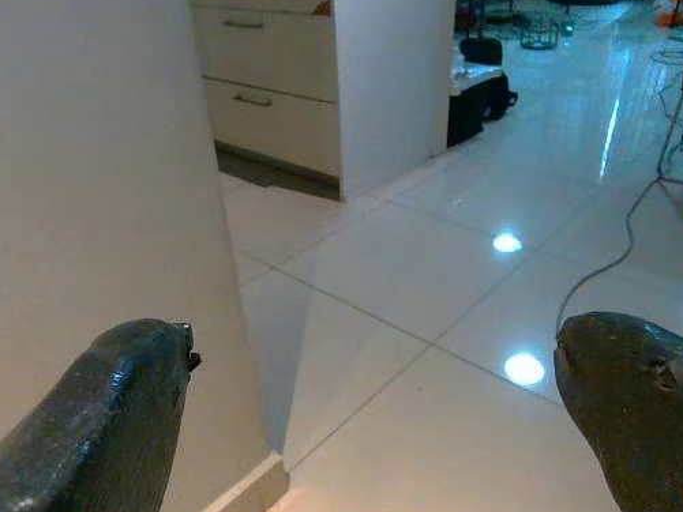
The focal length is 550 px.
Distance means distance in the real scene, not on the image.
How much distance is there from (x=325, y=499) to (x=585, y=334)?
88.4cm

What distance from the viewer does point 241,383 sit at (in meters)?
0.802

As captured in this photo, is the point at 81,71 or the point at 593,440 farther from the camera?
the point at 81,71

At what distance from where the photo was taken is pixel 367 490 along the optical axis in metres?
0.893

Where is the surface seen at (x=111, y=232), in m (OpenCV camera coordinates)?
(-0.234, -0.023, 0.562)

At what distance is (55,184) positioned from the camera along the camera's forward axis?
505 millimetres

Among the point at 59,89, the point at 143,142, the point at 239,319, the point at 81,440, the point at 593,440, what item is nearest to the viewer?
the point at 81,440

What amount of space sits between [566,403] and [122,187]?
53.4 centimetres

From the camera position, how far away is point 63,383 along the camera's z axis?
0.072 metres

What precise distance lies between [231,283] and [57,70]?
326mm

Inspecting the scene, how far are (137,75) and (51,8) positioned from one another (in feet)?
0.297

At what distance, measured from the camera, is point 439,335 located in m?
1.172

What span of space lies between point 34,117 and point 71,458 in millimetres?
495

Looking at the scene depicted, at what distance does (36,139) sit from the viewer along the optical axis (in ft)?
1.578

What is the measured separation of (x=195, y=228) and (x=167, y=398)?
578 mm

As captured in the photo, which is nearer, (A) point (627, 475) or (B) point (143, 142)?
(A) point (627, 475)

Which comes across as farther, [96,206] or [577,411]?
[96,206]

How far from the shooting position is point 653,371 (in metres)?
0.075

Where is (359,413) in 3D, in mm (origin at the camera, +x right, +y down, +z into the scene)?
(32, 292, 1013)

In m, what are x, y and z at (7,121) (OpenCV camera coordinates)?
(-0.275, -0.110, 0.459)

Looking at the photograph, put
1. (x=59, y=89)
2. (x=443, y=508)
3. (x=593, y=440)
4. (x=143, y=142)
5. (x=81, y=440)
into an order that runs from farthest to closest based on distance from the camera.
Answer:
(x=443, y=508) → (x=143, y=142) → (x=59, y=89) → (x=593, y=440) → (x=81, y=440)

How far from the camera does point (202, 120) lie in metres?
0.602

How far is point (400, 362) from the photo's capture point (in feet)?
3.645
